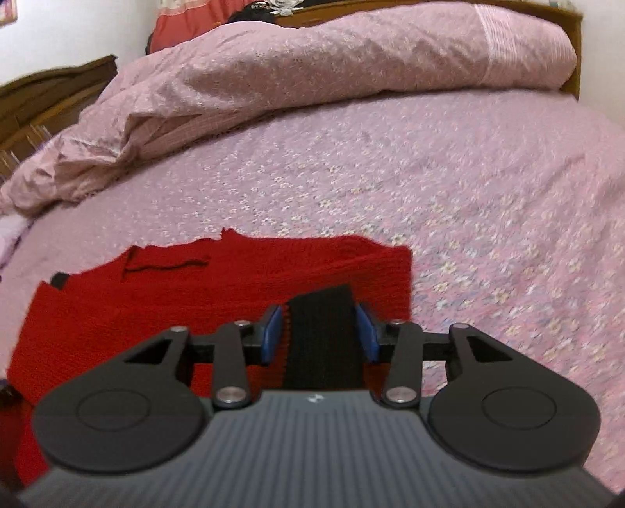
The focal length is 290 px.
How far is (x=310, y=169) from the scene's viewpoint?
345mm

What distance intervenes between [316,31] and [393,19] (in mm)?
164

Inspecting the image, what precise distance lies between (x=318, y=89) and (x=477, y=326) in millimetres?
468

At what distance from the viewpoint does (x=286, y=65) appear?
440mm

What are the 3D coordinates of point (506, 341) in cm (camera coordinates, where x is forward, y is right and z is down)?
(13.9, 11.3, 5.9)

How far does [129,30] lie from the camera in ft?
4.97

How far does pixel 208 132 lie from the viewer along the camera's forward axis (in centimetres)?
52.3

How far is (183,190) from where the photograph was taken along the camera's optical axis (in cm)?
39.6

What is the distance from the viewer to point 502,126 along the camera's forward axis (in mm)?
331

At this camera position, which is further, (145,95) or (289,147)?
(145,95)

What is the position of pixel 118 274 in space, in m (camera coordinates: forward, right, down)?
(0.266, -0.220, 0.036)

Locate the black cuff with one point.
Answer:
[322,332]

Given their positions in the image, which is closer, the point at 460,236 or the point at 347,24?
the point at 460,236

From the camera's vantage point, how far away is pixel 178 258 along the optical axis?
266 mm

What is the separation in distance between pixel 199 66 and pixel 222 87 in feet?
0.24

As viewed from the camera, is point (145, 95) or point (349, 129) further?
point (145, 95)

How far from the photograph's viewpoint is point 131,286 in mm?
242

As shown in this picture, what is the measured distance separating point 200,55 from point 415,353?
3.468 ft
